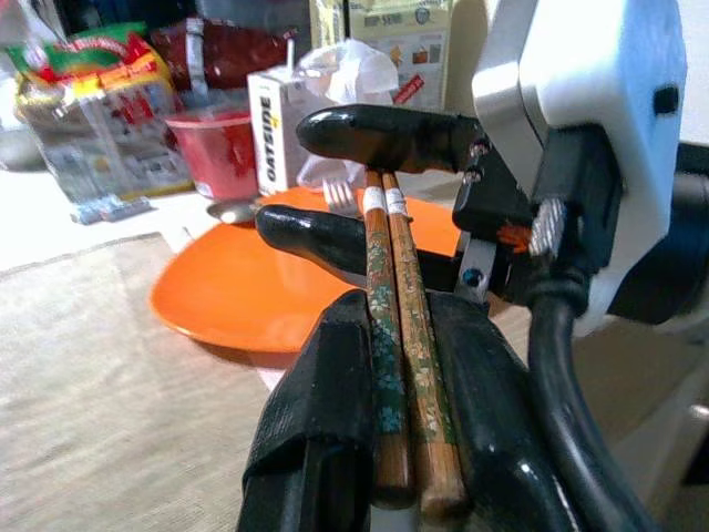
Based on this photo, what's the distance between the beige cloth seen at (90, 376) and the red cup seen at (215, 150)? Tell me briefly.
Around 10.7 inches, point to point.

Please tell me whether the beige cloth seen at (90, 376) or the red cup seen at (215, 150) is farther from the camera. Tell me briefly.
The red cup sits farther back.

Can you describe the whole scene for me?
A black robotic gripper holds a pair of patterned chopsticks above a table. Behind it are an orange plate, a fork and a spoon, with a beige cloth spread out to the left. Food packages, a red cup and a white carton stand at the back.

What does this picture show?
It shows a robotic gripper holding two decorated chopsticks over a table set with a plate, cutlery and packaged food.

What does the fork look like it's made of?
Shiny metal

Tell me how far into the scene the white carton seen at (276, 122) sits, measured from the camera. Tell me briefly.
Maybe 16.3 inches.

